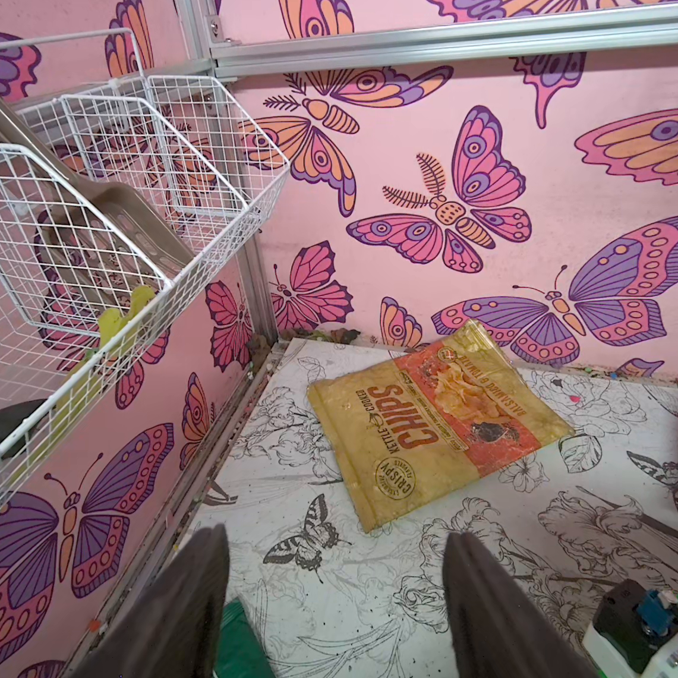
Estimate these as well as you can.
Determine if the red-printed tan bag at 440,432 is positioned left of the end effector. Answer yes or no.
No.

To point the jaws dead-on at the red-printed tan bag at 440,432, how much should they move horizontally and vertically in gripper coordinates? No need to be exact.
13 cm right; 25 cm down.

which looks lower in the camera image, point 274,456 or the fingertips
The fingertips.

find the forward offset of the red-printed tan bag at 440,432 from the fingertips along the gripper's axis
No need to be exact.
33 cm.

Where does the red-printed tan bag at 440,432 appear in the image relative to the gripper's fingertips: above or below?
Above.

